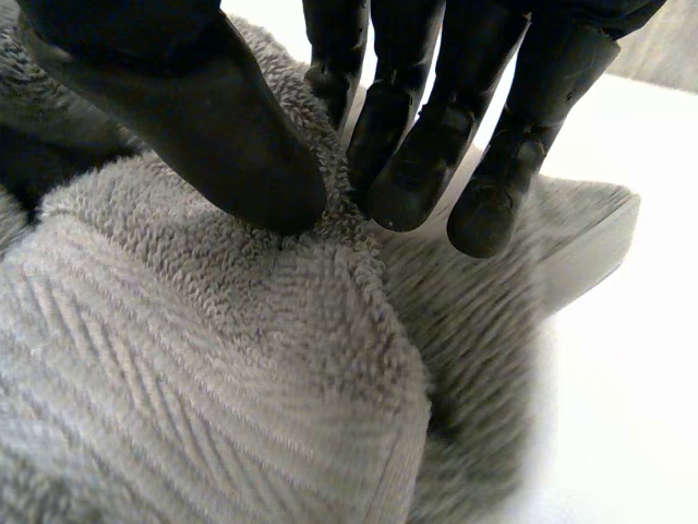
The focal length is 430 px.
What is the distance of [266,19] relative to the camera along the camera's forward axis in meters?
0.758

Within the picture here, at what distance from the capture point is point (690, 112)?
0.432m

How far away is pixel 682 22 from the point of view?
0.483 meters

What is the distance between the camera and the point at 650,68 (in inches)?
20.34
